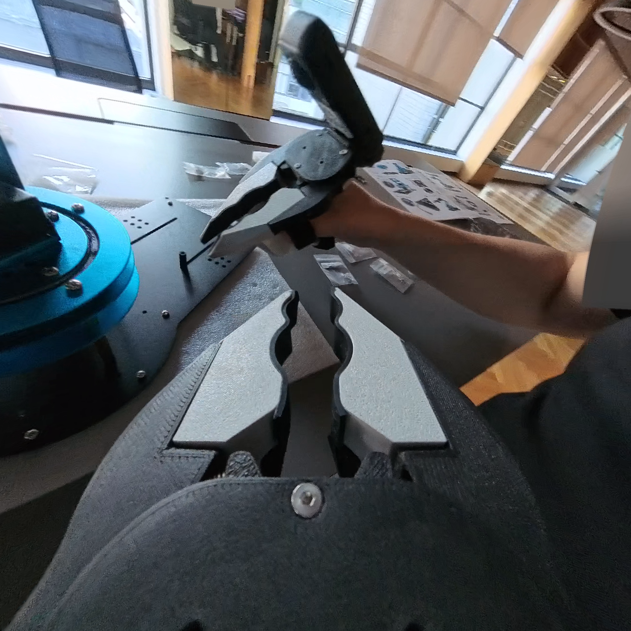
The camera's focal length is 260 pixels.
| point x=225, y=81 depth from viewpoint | 2.45 meters |
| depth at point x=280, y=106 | 3.40 meters |
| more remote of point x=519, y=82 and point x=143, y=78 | point x=519, y=82 |
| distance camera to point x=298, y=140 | 0.26 meters |
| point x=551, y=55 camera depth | 4.25 meters |
